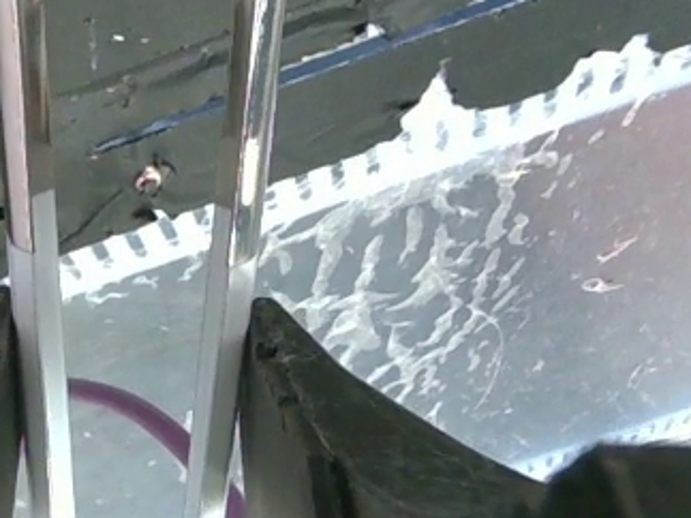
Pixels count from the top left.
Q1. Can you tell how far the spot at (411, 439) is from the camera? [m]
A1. 0.089 metres

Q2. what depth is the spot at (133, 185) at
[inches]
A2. 10.0 inches

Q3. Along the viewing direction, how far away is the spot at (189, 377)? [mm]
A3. 365 millimetres

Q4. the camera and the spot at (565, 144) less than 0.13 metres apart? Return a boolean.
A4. false

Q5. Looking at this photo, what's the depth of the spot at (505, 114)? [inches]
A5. 11.4 inches

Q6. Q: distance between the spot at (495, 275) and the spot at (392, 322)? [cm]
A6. 4.3 centimetres

